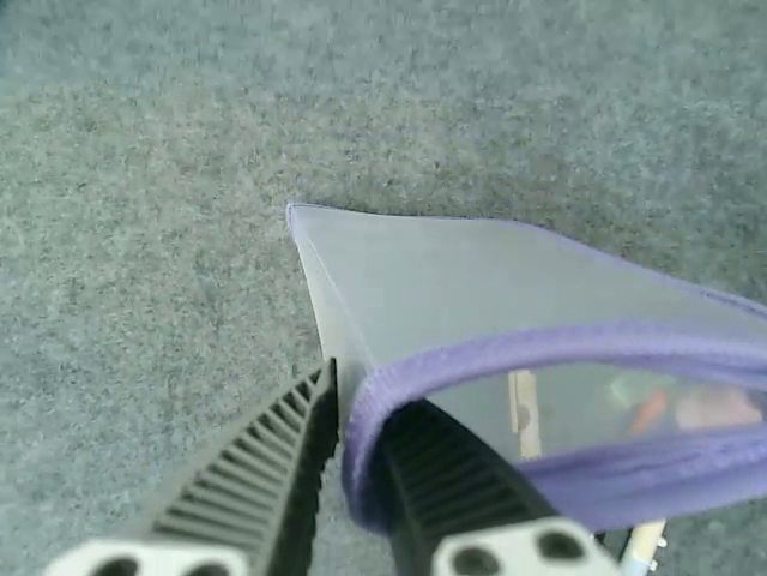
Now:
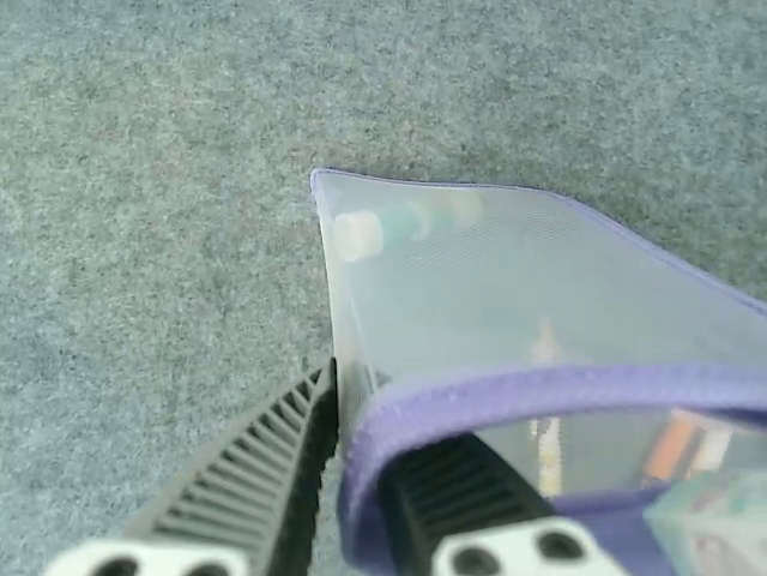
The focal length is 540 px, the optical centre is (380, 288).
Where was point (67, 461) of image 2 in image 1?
[68, 471]
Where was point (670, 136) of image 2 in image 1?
[628, 148]
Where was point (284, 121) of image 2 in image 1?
[270, 147]
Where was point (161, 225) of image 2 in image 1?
[156, 244]
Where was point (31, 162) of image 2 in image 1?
[34, 191]
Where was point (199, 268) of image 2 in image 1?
[192, 283]
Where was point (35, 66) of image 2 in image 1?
[37, 104]
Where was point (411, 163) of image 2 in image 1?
[389, 181]
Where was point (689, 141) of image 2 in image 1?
[646, 152]
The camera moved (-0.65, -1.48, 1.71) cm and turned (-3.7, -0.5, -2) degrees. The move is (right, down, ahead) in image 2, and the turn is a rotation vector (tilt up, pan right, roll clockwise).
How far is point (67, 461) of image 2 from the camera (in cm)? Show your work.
Same point in image 1: (68, 471)
Lens distortion: small
Without the rotation = (68, 471) rotated by (3.7, 0.5, 2) degrees = (75, 422)
Shift in y = 422 - 461 = -39 px
Pixels from centre = 422 - 288 = 134 px
Depth = (focal length * move down - pixels from centre * move ahead) / shift = (540 * (-1.48) - 134 * 1.71) / (-39) = (-799.2 - 229.14) / (-39) = -1028.34 / (-39) = 26.4 cm
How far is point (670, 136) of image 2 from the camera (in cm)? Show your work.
Same point in image 1: (628, 148)
Lens distortion: small
Without the rotation = (628, 148) rotated by (3.7, 0.5, 2) degrees = (644, 119)
Shift in x = 644 - 670 = -26 px
Pixels from centre = 644 - 380 = 264 px
Depth = (focal length * move right - pixels from centre * move ahead) / shift = (540 * (-0.65) - 264 * 1.71) / (-26) = (-351 - 451.44) / (-26) = -802.44 / (-26) = 30.9 cm
